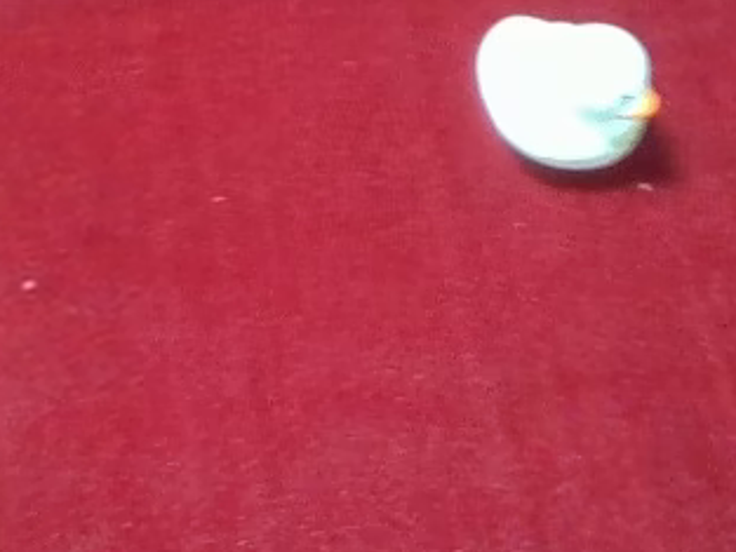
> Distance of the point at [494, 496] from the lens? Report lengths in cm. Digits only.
36
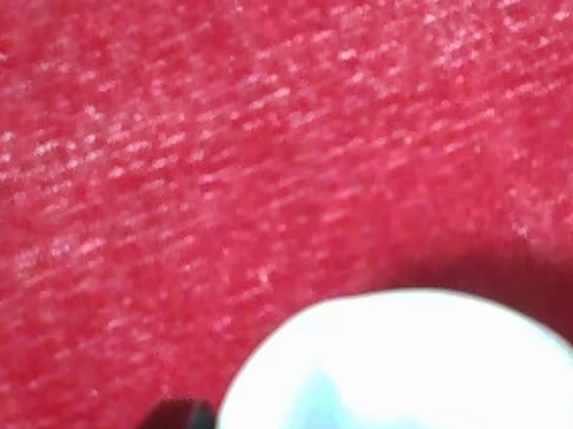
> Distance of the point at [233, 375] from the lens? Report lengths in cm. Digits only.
14
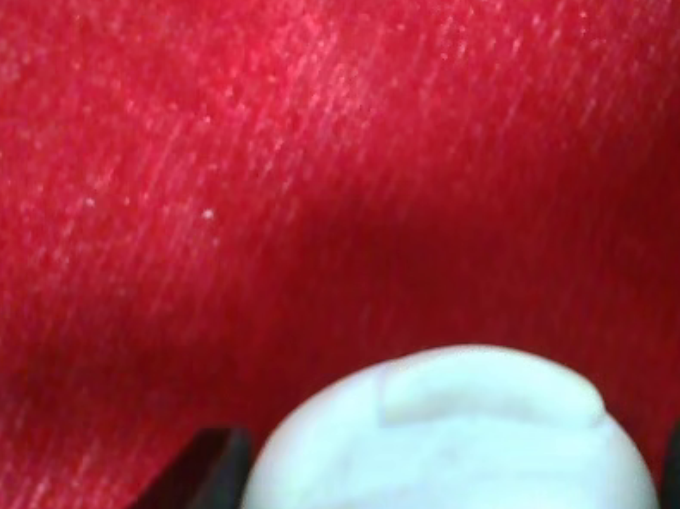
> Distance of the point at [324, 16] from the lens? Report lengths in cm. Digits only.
12
